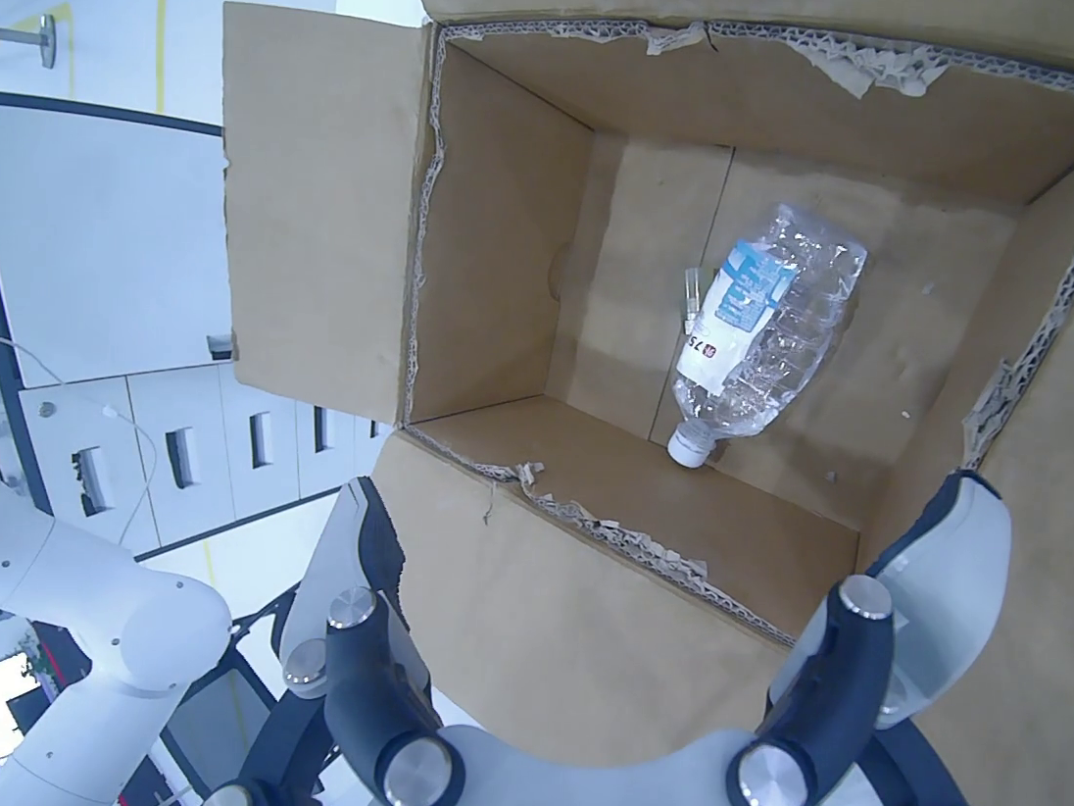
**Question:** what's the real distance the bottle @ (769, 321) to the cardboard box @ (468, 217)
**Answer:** Roughly 205 mm.

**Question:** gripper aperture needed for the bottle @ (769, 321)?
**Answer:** Roughly 85 mm.

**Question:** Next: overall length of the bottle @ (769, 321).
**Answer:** Roughly 188 mm.

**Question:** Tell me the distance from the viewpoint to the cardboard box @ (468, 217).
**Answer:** Roughly 299 mm.

